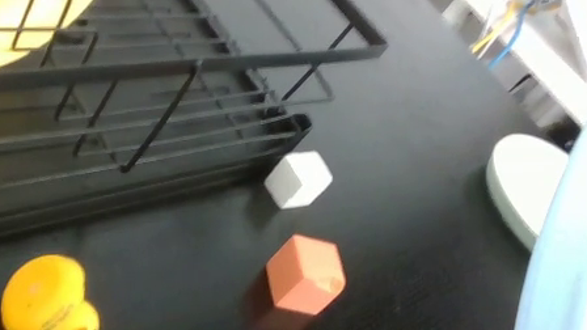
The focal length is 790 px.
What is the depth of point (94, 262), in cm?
48.6
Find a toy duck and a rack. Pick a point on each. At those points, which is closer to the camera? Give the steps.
Toy duck: pixel (43, 308), depth ≈ 40.5 cm
Rack: pixel (140, 108), depth ≈ 58.6 cm
Depths: 40.5 < 58.6
Answer: toy duck
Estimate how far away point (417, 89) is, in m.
0.899
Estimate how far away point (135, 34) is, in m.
0.647
